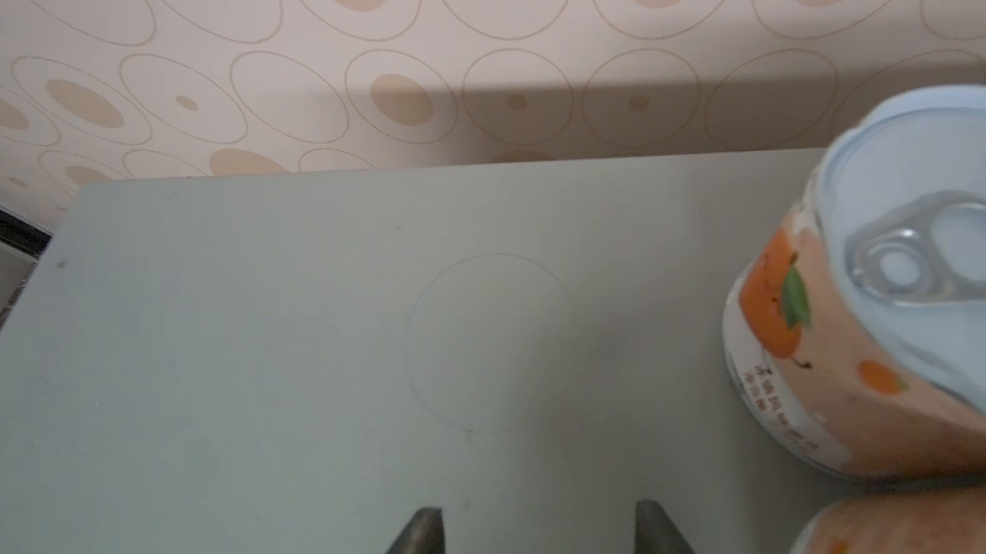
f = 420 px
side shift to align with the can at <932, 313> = 7.1 centimetres right.
